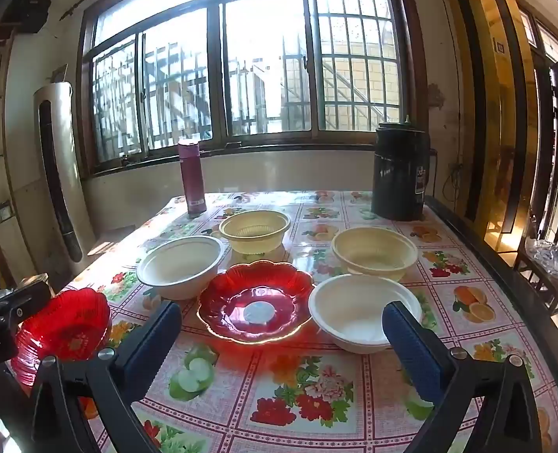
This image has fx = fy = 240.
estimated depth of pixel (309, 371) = 22.2 cm
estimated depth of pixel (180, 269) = 40.7 cm
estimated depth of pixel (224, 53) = 129.9 cm
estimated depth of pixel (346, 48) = 127.2 cm
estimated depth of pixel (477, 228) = 111.1 cm
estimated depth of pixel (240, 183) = 149.7 cm
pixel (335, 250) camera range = 36.3 cm
